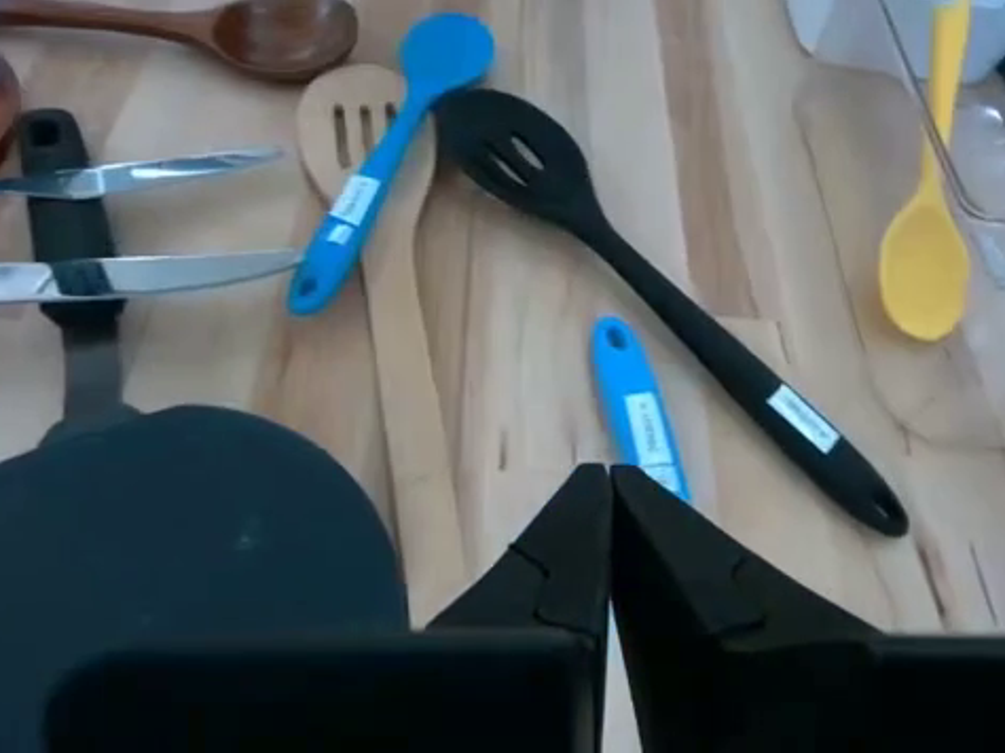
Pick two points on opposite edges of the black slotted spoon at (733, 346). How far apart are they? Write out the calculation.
Physical size: about 25.5 cm
Endpoints: (452, 95), (888, 484)
Size in pixels = sqrt((888 - 452)^2 + (484 - 95)^2) = 584 px
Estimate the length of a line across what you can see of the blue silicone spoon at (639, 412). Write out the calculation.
Physical size: about 2.2 cm
Endpoints: (610, 422), (664, 404)
Size in pixels = sqrt((664 - 610)^2 + (422 - 404)^2) = 57 px
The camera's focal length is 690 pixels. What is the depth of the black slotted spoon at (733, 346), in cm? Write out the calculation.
Distance from the camera = focal length * physical size / size in pixels = 690 * 25.5 / 584 = 30.1 cm
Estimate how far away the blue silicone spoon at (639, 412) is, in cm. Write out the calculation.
Distance from the camera = focal length * physical size / size in pixels = 690 * 2.2 / 57 = 26.6 cm
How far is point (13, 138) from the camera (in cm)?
28.9
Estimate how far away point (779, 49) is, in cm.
41.4
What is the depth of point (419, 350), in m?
0.267
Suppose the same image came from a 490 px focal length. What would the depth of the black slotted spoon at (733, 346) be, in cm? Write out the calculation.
Distance from the camera = focal length * physical size / size in pixels = 490 * 25.5 / 584 = 21.4 cm
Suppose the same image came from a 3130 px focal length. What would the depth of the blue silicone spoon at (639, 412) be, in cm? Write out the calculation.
Distance from the camera = focal length * physical size / size in pixels = 3130 * 2.2 / 57 = 120.8 cm
